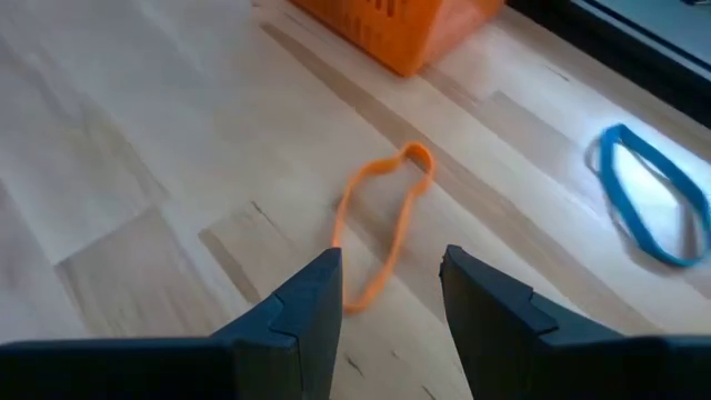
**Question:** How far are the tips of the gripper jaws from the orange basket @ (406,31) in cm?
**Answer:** 10.8 centimeters.

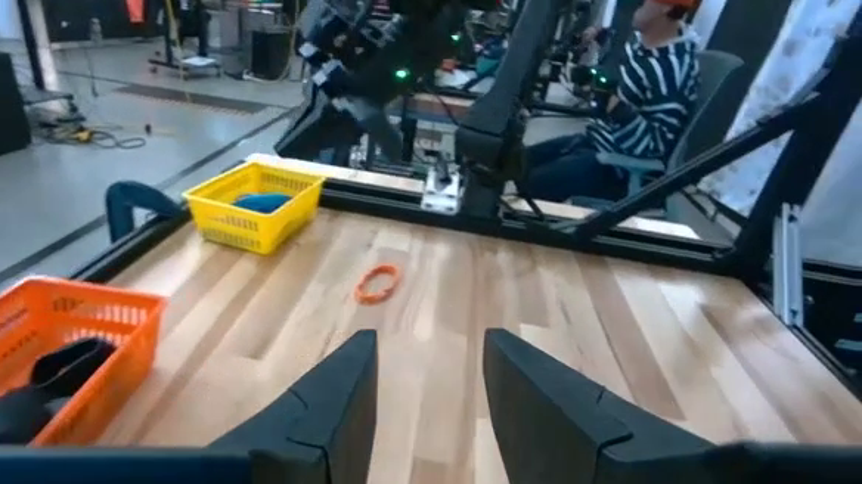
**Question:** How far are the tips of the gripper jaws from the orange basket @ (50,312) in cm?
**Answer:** 37.7 centimeters.

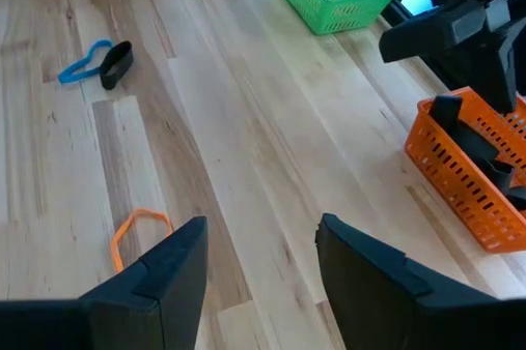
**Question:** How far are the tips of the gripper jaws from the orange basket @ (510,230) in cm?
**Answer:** 25.9 centimeters.

